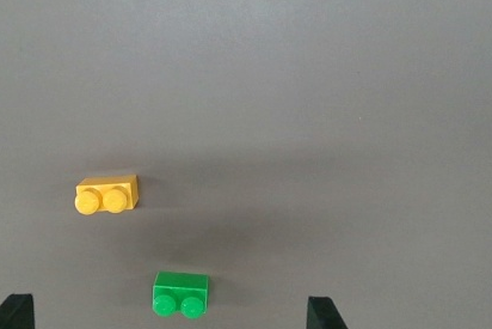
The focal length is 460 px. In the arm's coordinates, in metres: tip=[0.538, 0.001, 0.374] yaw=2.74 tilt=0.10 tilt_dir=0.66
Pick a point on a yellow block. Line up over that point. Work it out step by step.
Yellow block: pixel (100, 193)
Where the gripper would land: (209, 126)
Gap right in the picture ≈ -0.122 m
Gap up in the picture ≈ -0.067 m
Picture right, in the arm's axes = (cos(yaw), sin(yaw)) = (cos(2.74), sin(2.74)) = (-0.920, 0.391)
Picture up, in the arm's axes = (-sin(yaw), cos(yaw)) = (-0.391, -0.920)
Move = gap right * picture right + gap up * picture up = -0.122 * (-0.920, 0.391) + (-0.067) * (-0.391, -0.920) = (0.138, 0.014) m
Goal = tip + move = (0.538, 0.001) + (0.138, 0.014) = (0.676, 0.015) m
Length of the move = sqrt(0.138^2 + 0.014^2) = 0.139 m
Lined up before moving (within 0.02 m)? 0.139 >= 0.02, so no
